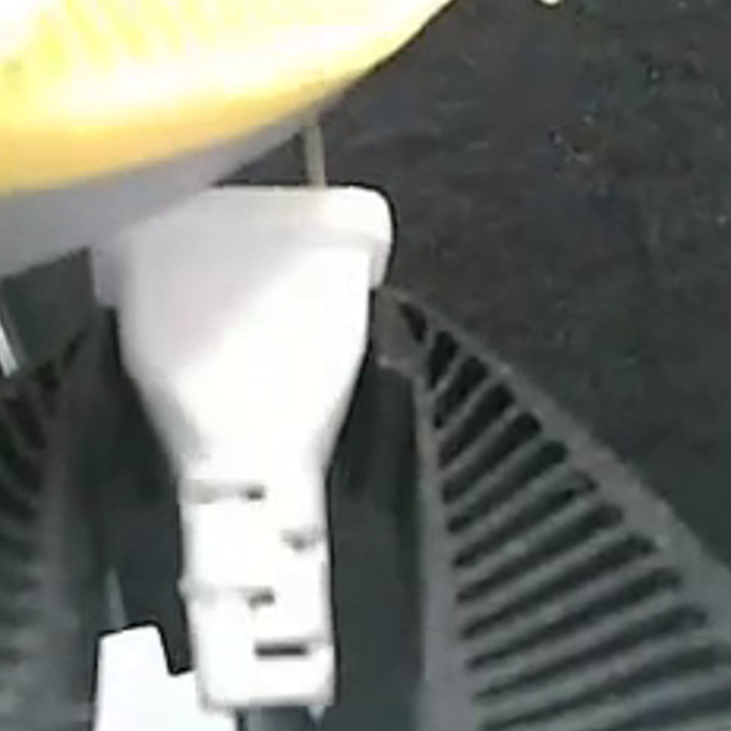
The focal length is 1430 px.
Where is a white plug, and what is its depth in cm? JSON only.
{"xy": [237, 288], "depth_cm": 11.7}
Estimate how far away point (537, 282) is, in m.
0.218
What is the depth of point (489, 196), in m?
0.223
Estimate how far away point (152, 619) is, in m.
0.188
